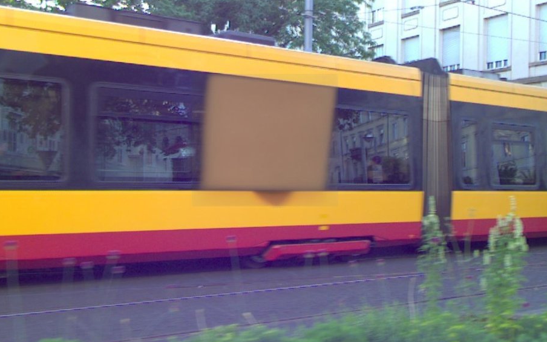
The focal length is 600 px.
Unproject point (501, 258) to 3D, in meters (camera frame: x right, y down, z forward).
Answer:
(1.82, 0.67, 4.91)

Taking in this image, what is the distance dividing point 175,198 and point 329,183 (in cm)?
268

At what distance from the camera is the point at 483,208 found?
11660mm

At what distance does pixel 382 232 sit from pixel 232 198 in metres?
4.41

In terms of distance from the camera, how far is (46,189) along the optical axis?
7.01m

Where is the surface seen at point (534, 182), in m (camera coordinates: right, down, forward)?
(5.28, 0.22, 12.51)

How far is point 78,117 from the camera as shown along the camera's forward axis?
7.83 meters

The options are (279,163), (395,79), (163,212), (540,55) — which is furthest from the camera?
(540,55)

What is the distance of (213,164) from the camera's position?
8192 millimetres

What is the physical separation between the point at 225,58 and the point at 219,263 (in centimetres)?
284

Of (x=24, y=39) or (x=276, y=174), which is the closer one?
(x=24, y=39)

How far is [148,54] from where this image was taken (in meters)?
7.78

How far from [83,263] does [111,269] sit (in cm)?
89

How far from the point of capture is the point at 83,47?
731cm

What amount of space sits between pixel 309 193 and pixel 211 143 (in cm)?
184

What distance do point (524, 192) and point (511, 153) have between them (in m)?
2.27

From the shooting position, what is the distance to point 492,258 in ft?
16.7

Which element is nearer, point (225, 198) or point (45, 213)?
point (45, 213)

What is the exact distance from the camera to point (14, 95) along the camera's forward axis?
915 cm

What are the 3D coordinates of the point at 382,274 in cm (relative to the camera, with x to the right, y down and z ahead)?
(147, 137, 831)

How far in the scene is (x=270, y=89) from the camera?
880cm

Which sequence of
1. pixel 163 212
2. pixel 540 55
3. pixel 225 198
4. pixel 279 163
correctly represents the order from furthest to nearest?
pixel 540 55 → pixel 279 163 → pixel 225 198 → pixel 163 212

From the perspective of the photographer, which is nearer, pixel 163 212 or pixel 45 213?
pixel 45 213
